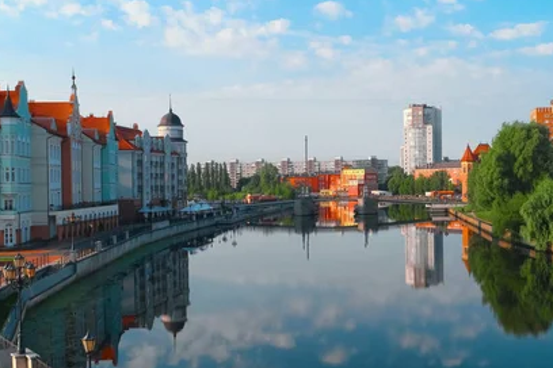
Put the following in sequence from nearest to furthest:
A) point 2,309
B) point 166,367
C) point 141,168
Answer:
point 166,367
point 2,309
point 141,168

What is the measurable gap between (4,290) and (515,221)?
38633 millimetres

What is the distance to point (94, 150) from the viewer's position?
5940cm

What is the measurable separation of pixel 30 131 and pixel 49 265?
15.0 metres

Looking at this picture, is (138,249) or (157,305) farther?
(138,249)

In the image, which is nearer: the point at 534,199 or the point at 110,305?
the point at 110,305

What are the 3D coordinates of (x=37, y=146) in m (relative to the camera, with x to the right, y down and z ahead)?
(-16.20, -2.52, 47.09)

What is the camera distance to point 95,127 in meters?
64.0

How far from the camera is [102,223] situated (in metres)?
58.3

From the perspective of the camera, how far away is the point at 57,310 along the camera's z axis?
30.7m

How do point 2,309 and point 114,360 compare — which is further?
point 2,309

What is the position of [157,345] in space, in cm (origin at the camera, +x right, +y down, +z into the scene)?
(-425, 582, 2466)

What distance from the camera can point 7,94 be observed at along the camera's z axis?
43.7m

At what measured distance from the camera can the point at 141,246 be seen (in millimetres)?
55950

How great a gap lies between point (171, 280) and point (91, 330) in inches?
549

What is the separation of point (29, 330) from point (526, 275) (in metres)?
27.1

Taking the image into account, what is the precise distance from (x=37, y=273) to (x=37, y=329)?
5494 mm

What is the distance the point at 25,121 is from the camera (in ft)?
147

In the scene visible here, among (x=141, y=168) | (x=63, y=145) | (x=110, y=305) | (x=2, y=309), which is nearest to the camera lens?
(x=2, y=309)

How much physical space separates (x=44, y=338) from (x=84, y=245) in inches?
837

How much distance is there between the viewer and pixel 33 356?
54.6 ft

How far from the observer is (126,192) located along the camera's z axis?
6993cm

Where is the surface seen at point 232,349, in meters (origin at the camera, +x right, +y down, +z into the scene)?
(-1.51, 5.73, 23.59)
